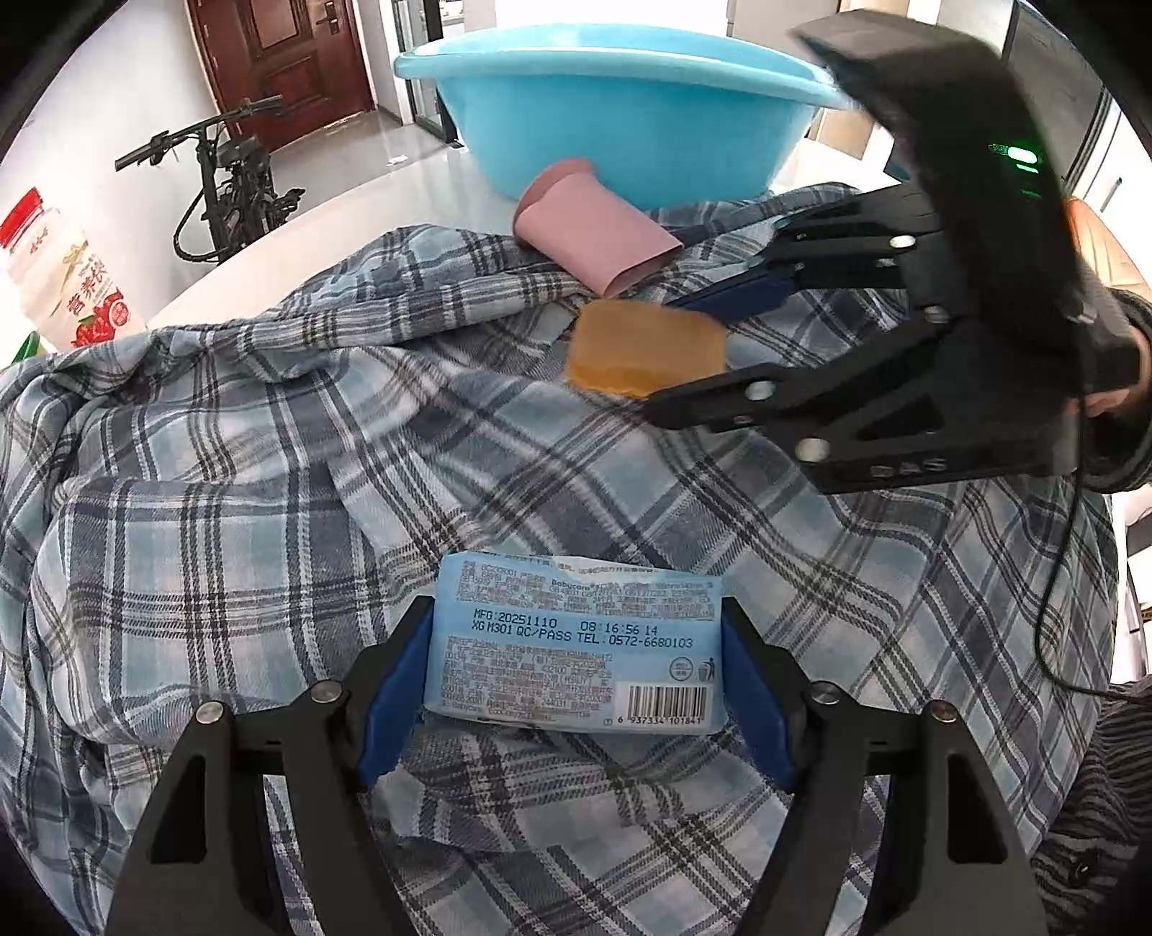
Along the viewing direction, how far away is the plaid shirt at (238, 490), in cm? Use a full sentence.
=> Seen from the camera, the plaid shirt at (238, 490) lies at a depth of 13.9 cm.
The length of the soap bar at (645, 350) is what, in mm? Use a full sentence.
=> The maximum extent of the soap bar at (645, 350) is roughly 60 mm.
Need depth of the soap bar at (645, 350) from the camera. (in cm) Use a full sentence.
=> From the lens, the soap bar at (645, 350) is about 16.0 cm away.
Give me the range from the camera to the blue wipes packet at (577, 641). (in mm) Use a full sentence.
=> Seen from the camera, the blue wipes packet at (577, 641) lies at a depth of 99 mm.
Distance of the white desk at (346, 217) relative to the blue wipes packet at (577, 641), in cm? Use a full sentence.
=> Between the blue wipes packet at (577, 641) and the white desk at (346, 217), the distance is 34.6 cm.
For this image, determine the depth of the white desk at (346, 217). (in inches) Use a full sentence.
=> The range from the camera to the white desk at (346, 217) is 10.4 in.
